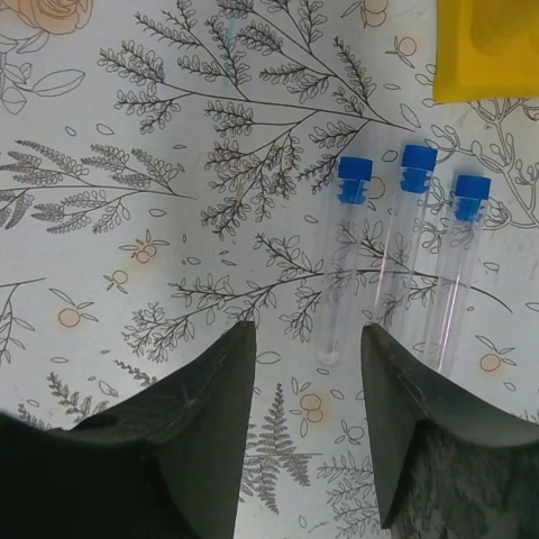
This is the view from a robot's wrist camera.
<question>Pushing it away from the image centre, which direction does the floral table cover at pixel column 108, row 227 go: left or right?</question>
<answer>left</answer>
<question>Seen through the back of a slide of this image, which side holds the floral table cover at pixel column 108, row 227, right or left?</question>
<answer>right</answer>
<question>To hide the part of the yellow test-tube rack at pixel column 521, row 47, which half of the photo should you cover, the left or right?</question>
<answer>right</answer>
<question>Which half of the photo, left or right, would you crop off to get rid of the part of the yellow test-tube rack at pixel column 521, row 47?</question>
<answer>right</answer>
